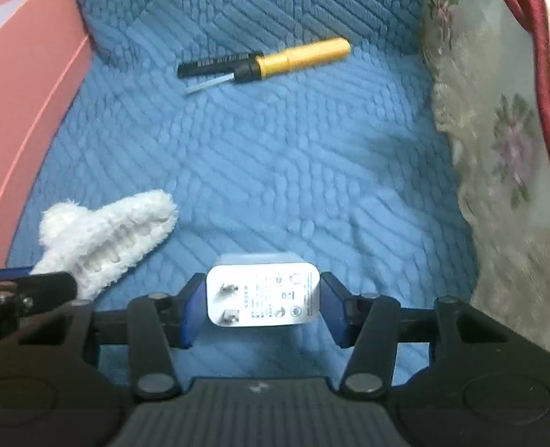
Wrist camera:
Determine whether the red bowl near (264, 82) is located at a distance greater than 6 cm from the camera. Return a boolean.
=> not in view
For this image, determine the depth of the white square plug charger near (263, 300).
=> 12.8 cm
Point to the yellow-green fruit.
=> not visible
